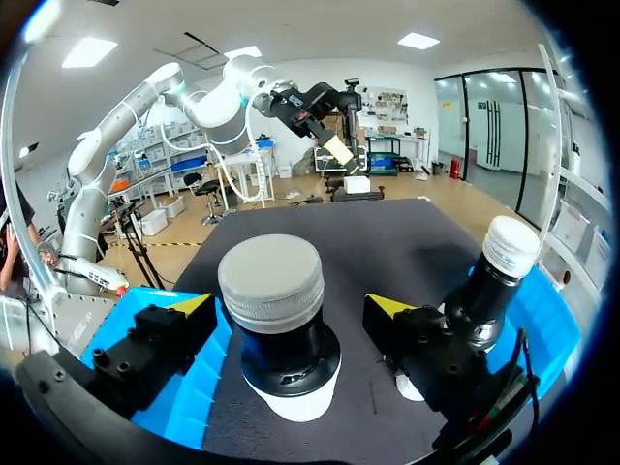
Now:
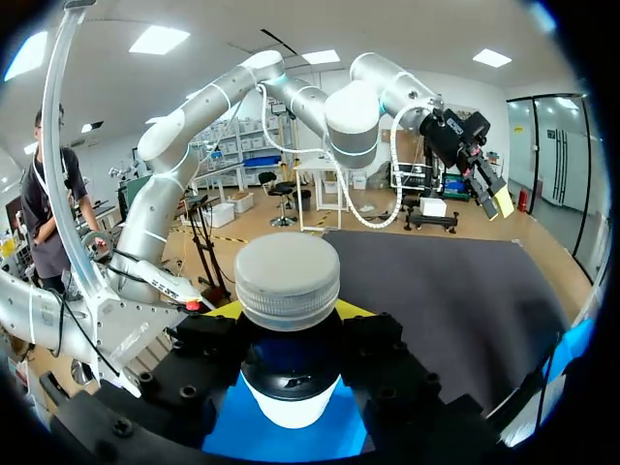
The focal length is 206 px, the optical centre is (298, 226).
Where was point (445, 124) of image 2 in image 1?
[287, 101]
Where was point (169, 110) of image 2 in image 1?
[94, 125]
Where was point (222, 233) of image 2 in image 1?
[157, 240]
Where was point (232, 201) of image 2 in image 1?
[162, 206]
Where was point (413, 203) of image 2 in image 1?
[338, 184]
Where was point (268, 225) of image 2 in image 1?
[199, 225]
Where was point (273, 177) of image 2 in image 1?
[199, 178]
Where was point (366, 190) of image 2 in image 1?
[292, 178]
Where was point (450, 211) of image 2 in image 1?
[376, 186]
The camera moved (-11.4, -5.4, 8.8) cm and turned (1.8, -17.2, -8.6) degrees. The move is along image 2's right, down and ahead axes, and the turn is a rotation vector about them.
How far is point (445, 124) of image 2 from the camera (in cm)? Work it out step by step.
Match in image 1: (287, 101)
Lens distortion: too large to triangulate
Estimated depth ≈ 21.7 cm
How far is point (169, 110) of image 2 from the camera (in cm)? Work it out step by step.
Match in image 1: (94, 125)
Lens distortion: too large to triangulate
Estimated depth ≈ 404.7 cm
